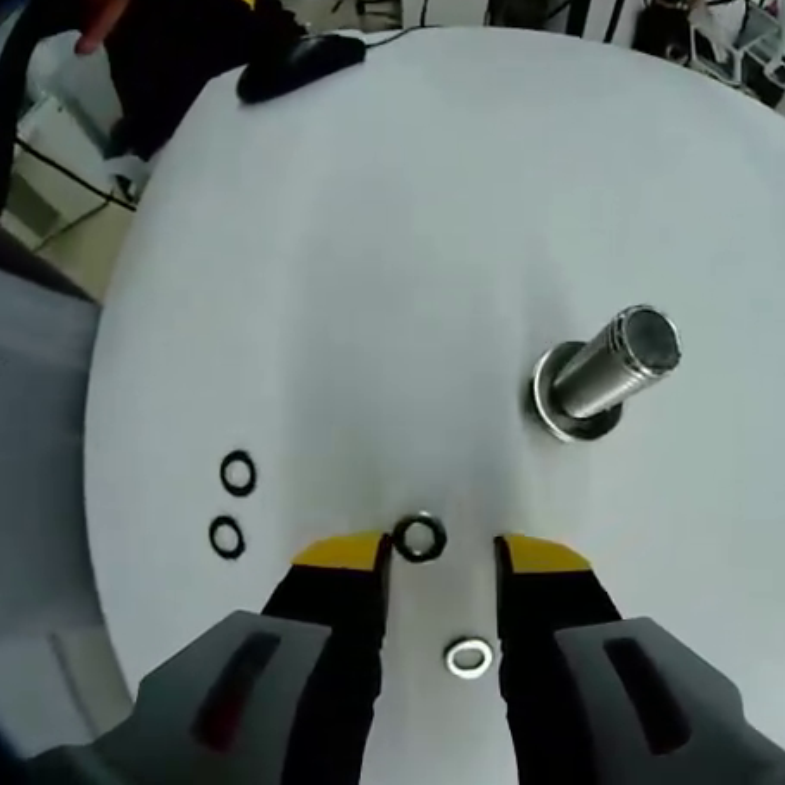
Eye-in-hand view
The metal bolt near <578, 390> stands 2.6 inches high.
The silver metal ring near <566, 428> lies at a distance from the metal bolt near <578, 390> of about 0.8 inches.
